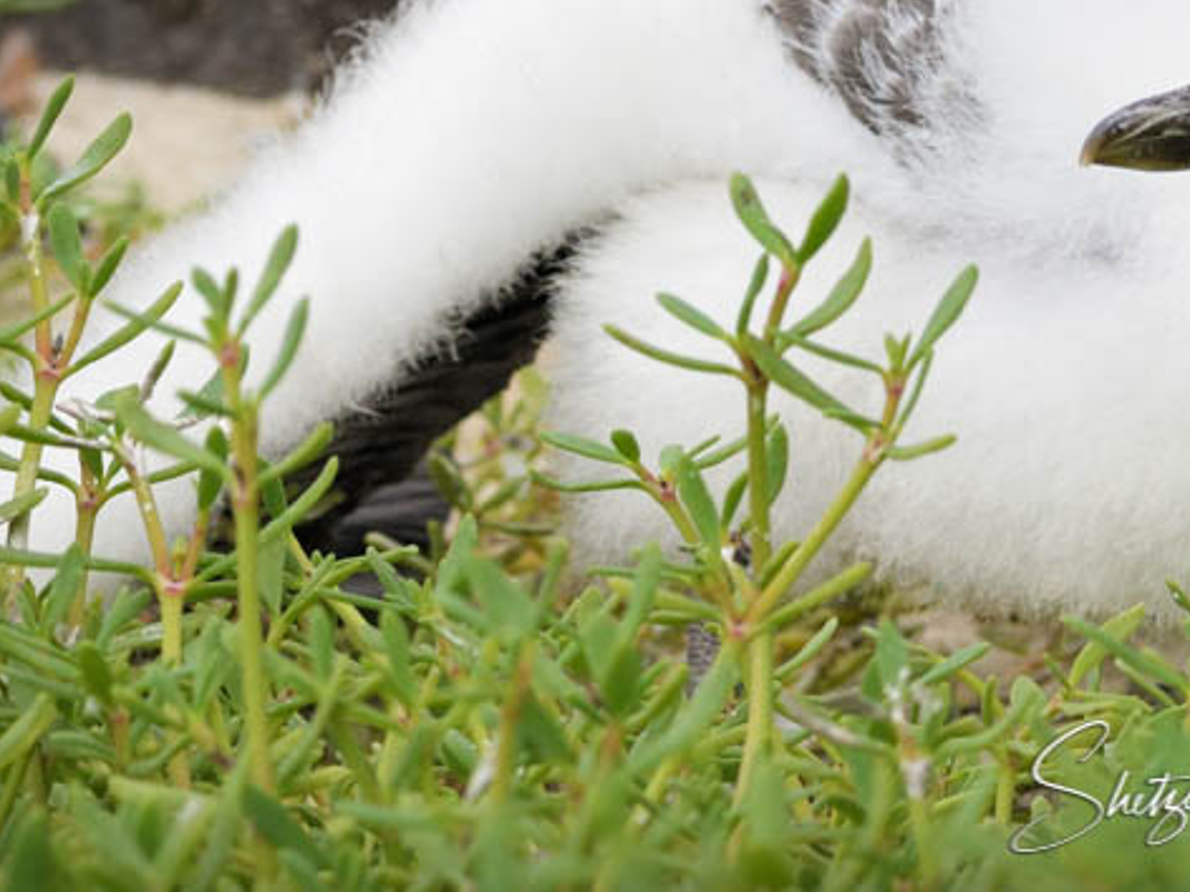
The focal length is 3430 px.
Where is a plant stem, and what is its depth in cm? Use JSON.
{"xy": [245, 575], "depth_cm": 85.3}
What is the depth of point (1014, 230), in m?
1.084
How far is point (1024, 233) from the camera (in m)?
1.081
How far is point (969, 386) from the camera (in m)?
1.068
